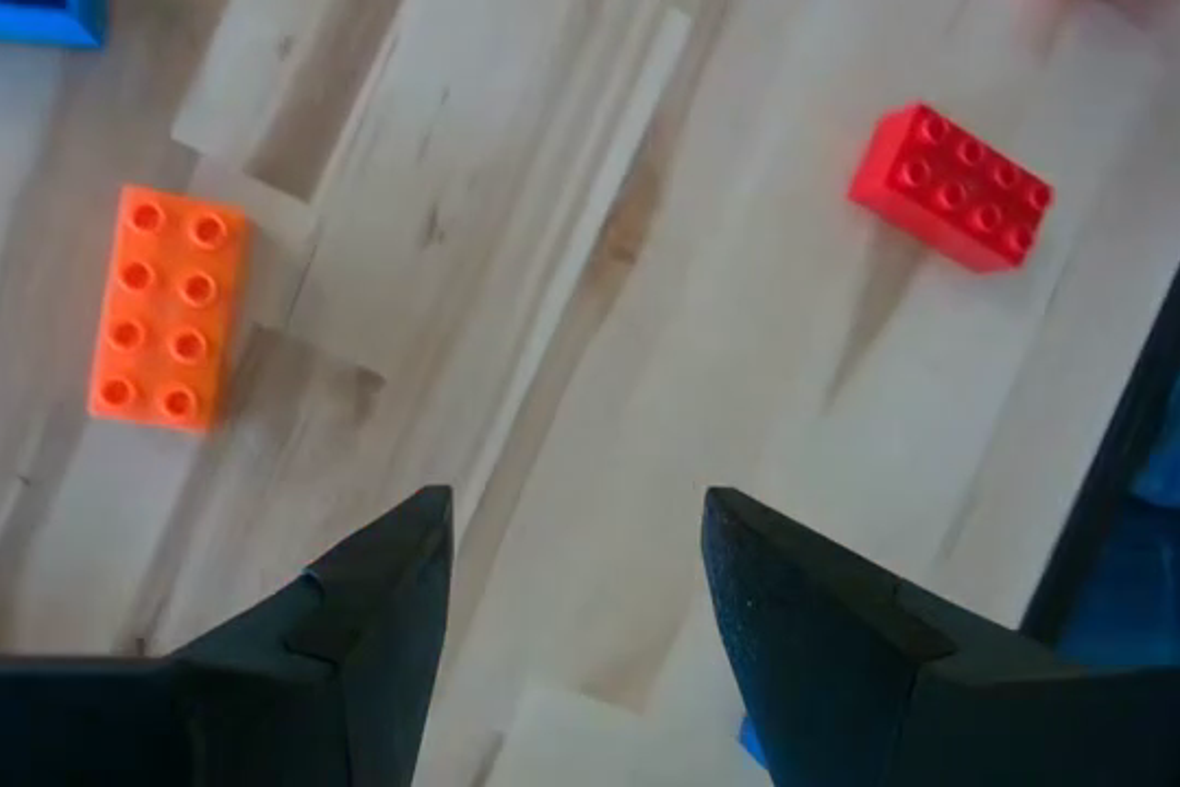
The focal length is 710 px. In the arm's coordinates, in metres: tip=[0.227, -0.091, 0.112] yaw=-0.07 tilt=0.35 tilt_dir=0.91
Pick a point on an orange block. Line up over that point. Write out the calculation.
Orange block: at (167, 302)
Going straight down, the gripper lands at: (478, 436)
Gap right in the picture ≈ -0.089 m
Gap up in the picture ≈ 0.041 m
Picture right, in the arm's axes = (cos(yaw), sin(yaw)) = (cos(-0.07), sin(-0.07)) = (0.998, -0.070)
Picture up, in the arm's axes = (-sin(yaw), cos(yaw)) = (0.070, 0.998)
Move = gap right × picture right + gap up × picture up = -0.089 × (0.998, -0.070) + 0.041 × (0.070, 0.998) = (-0.086, 0.047) m
Target = tip + move = (0.227, -0.091) + (-0.086, 0.047) = (0.141, -0.044) m
Length of the move = √((-0.086)² + 0.047²) = 0.098 m
Lined up to begin with (within 0.02 m)? 0.098 ≥ 0.02, so no
